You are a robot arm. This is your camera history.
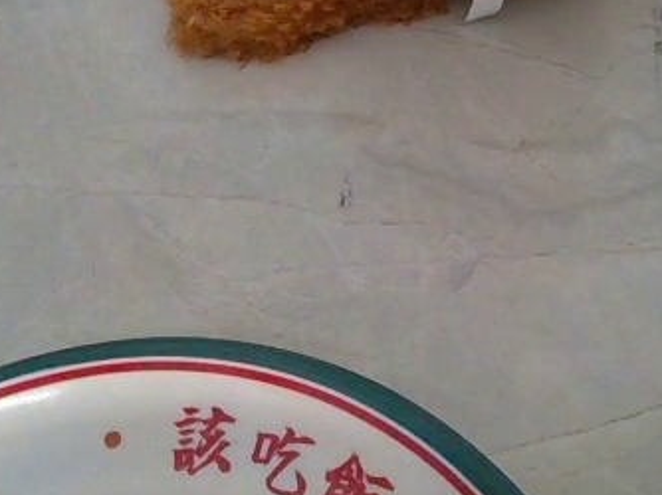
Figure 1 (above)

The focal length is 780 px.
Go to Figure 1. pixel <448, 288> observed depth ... 187 mm
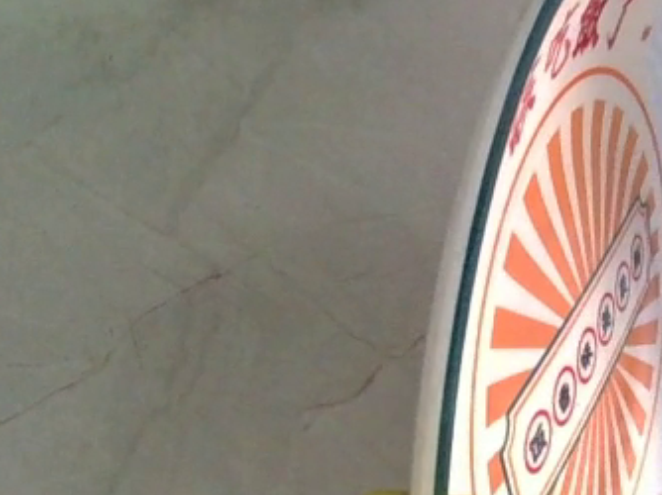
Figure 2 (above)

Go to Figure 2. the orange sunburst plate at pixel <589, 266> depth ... 145 mm
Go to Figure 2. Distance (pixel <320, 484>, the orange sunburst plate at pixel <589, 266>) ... 106 mm
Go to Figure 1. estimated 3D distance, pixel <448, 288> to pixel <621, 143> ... 70 mm
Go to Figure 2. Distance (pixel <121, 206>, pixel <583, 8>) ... 134 mm
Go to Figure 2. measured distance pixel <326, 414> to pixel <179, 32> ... 116 mm
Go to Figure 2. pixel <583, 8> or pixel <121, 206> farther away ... pixel <121, 206>
